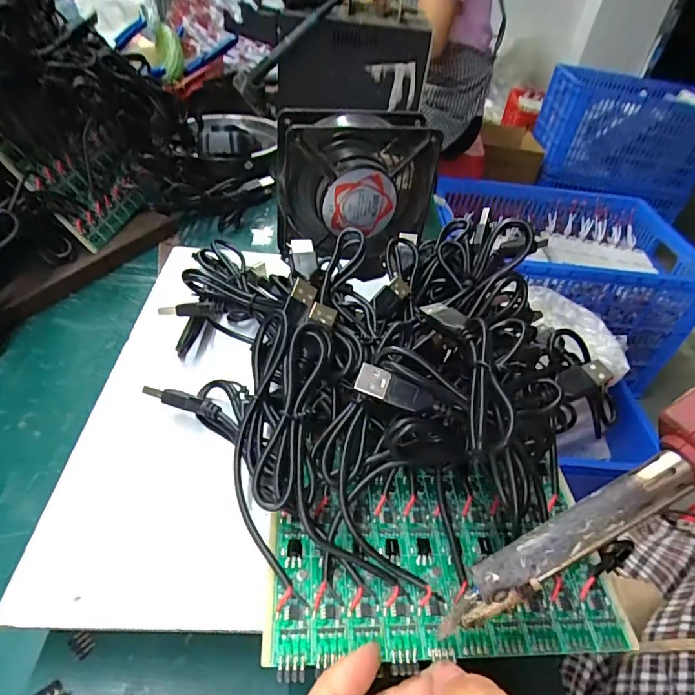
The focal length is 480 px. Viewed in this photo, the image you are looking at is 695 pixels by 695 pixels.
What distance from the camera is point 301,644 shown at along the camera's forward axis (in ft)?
0.565

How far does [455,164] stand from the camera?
1.528 metres

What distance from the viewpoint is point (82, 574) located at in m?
0.184

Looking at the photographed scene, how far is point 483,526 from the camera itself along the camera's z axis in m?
0.214

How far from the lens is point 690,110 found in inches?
79.45

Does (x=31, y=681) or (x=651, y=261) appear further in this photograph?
(x=651, y=261)

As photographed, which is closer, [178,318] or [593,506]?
[593,506]

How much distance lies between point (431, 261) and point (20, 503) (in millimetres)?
267

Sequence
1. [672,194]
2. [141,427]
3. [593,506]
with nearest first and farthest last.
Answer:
1. [593,506]
2. [141,427]
3. [672,194]

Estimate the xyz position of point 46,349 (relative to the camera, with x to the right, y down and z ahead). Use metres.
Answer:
(-0.196, 0.001, 0.312)

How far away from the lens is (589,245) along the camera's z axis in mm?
1444

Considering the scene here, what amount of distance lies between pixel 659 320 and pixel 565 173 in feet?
3.575

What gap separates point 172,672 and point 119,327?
0.727 feet

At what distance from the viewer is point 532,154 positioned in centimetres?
207.1

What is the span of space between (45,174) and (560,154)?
7.131ft

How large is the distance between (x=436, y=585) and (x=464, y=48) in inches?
59.54

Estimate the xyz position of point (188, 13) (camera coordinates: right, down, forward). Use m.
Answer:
(-0.224, -0.469, 0.674)

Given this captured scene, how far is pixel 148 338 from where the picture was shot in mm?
266

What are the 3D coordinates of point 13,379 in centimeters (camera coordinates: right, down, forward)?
(-20.3, 1.9, 29.2)

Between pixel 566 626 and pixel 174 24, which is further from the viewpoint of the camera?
pixel 174 24

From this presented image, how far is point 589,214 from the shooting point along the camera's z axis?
1646 mm

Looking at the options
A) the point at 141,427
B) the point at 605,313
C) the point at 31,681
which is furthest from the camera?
the point at 605,313

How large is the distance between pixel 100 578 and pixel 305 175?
29.1 cm
